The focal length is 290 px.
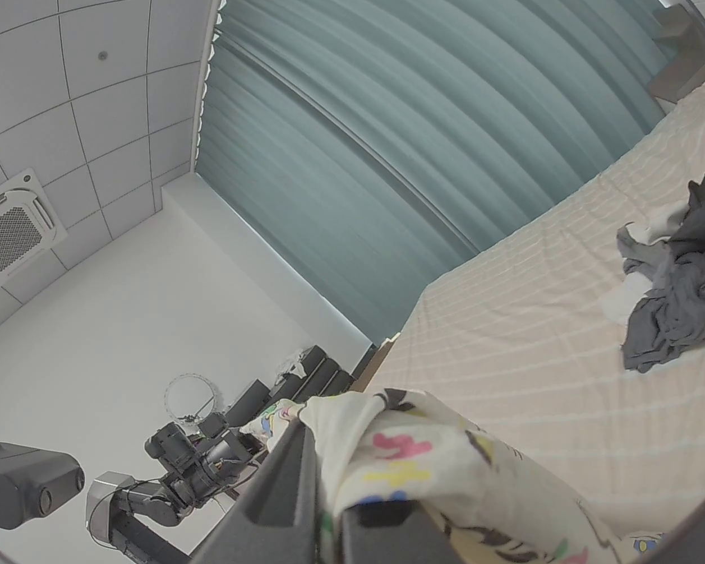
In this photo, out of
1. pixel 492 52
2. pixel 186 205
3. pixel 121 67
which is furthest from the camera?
pixel 186 205

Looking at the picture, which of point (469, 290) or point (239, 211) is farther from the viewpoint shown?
point (239, 211)

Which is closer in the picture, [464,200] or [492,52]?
[492,52]

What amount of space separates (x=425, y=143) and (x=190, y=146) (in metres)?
2.478

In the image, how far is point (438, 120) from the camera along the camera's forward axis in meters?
1.443

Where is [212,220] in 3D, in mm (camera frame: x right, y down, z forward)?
(-1509, -657, 2859)

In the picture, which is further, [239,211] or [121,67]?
[239,211]

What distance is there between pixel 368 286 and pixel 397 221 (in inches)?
31.45

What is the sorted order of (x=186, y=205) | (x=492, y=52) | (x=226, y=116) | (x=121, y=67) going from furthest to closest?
(x=186, y=205) → (x=226, y=116) → (x=121, y=67) → (x=492, y=52)

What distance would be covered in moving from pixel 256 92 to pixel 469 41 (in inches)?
61.71

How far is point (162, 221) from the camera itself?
113.17 inches

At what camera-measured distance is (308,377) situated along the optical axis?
270.1cm

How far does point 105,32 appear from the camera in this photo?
38.65 inches

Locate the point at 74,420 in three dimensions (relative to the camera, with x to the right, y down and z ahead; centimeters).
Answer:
(-246.9, 133.0, 178.0)

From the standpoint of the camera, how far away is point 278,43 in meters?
1.532

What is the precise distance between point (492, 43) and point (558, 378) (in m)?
1.424

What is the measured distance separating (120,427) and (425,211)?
314.3 centimetres

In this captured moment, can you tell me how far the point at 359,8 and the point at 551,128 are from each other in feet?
3.905

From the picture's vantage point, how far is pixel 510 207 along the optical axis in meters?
1.551

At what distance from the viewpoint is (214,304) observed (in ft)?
9.309

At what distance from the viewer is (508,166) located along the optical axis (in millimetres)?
1414

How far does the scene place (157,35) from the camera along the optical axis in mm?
1311

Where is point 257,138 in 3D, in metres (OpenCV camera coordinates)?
(-0.784, -1.207, 2.174)
